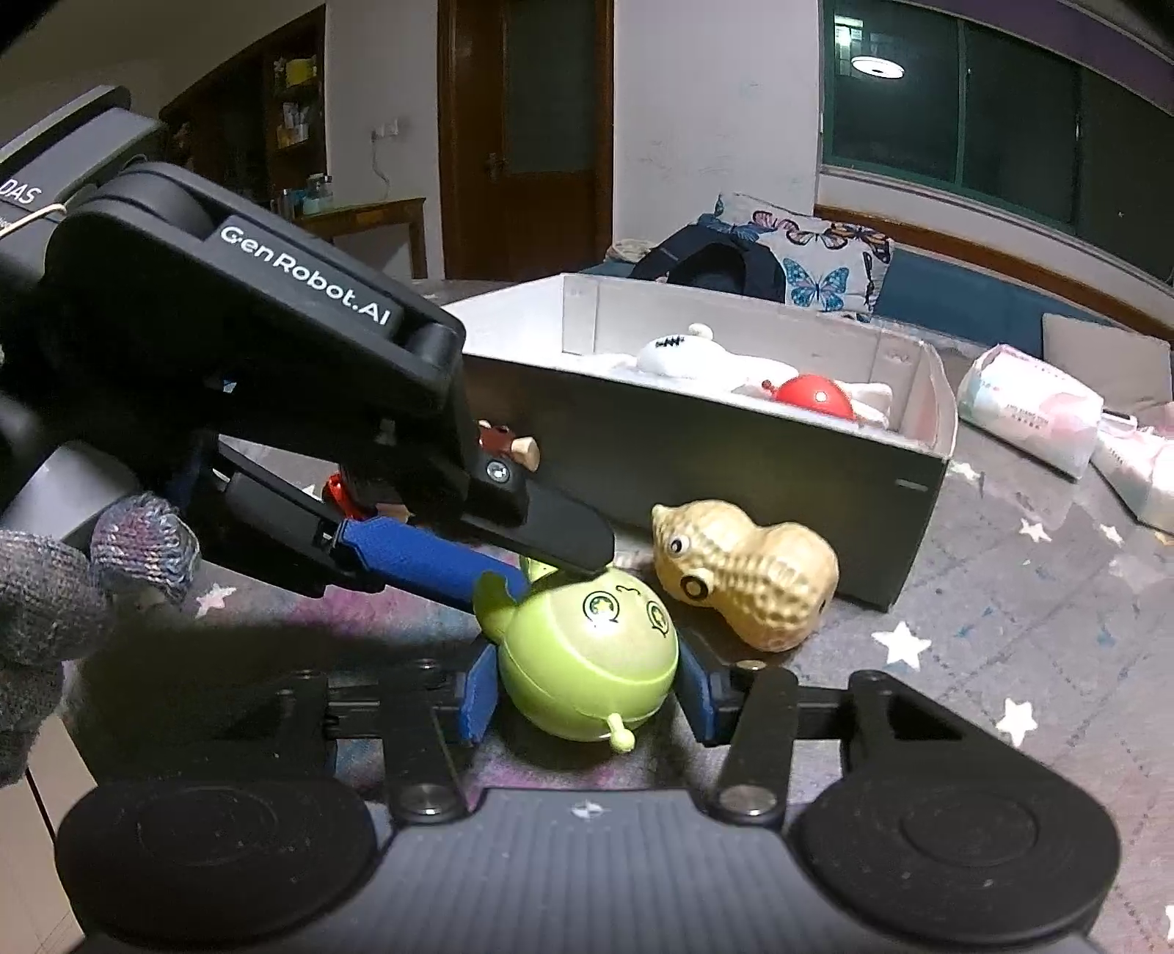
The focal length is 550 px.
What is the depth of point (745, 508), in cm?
20.7
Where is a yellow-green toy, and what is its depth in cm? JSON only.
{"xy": [585, 650], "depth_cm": 12.6}
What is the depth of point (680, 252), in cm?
118.7
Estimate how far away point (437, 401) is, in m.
0.087
